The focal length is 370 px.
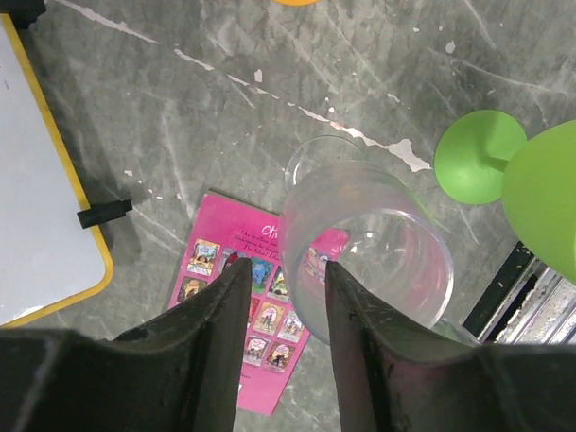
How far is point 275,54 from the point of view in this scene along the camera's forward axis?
0.271 meters

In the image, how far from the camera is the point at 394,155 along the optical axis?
0.293 m

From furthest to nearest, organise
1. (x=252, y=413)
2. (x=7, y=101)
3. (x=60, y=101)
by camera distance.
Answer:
(x=252, y=413) > (x=60, y=101) > (x=7, y=101)

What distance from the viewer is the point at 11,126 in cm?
25.0

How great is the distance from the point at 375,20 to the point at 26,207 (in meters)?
0.280

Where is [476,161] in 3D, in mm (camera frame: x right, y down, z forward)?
(148, -43, 288)

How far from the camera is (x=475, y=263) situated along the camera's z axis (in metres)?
0.320

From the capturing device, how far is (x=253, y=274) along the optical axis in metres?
0.317

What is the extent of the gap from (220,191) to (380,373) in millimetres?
260

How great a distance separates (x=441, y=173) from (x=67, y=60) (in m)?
0.297

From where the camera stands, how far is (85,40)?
269mm

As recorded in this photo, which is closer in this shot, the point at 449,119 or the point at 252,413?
the point at 449,119

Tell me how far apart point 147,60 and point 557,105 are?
0.312 meters

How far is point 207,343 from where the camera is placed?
78mm

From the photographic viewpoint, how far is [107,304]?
334 mm

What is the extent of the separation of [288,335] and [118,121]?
230 mm

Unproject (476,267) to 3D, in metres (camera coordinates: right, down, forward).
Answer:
(0.165, 0.046, 0.322)

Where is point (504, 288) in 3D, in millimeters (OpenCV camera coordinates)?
(197, 66, 332)

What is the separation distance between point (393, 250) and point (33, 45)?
1.043ft

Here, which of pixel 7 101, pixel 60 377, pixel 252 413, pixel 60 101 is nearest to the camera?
pixel 60 377

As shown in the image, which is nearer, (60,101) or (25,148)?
(25,148)

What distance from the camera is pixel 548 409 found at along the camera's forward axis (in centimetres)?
3.0

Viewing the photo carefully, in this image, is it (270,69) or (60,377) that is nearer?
(60,377)
